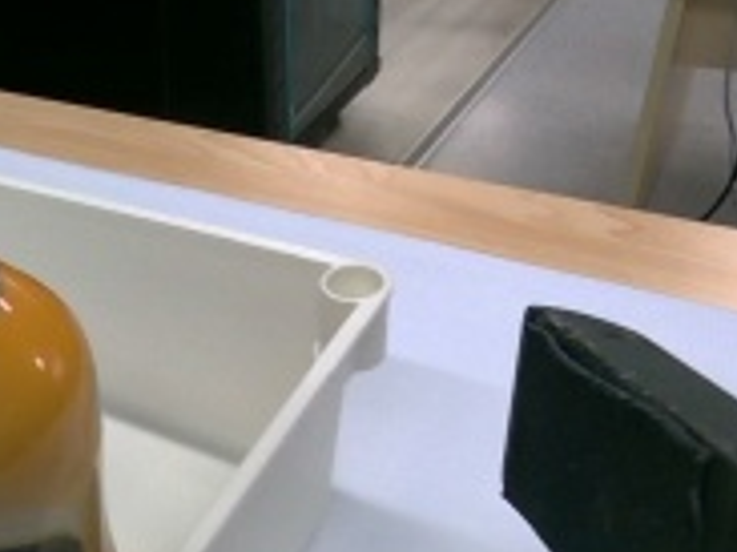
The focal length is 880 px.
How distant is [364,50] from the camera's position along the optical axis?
2.074 metres

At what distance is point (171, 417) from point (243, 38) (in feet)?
4.172

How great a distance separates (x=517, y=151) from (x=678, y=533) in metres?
1.938

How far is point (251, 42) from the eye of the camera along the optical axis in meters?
1.487

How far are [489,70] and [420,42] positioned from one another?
0.271 metres

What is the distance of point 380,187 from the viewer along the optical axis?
1.576 ft

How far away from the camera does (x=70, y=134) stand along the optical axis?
0.533 metres

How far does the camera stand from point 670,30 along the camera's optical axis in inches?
57.28

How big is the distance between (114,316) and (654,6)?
263.8 cm

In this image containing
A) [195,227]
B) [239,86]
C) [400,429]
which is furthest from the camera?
[239,86]

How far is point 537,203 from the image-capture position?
18.56 inches

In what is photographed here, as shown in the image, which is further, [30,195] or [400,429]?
[400,429]

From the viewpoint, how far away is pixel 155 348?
0.929 feet

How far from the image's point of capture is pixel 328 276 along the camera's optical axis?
9.51 inches

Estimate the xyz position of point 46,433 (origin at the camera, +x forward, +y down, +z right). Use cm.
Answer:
(13.3, 2.5, -5.2)

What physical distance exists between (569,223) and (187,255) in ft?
0.810

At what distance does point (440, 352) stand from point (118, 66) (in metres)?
1.175

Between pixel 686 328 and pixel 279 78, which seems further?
pixel 279 78

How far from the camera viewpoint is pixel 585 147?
1989mm

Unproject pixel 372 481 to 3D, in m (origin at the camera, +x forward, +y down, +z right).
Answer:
(0.286, 0.067, 0.000)

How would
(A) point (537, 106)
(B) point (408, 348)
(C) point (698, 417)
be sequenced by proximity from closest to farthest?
(C) point (698, 417)
(B) point (408, 348)
(A) point (537, 106)

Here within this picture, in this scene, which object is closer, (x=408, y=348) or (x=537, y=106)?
(x=408, y=348)

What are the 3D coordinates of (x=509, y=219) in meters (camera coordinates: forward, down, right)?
(0.459, -0.027, 0.067)
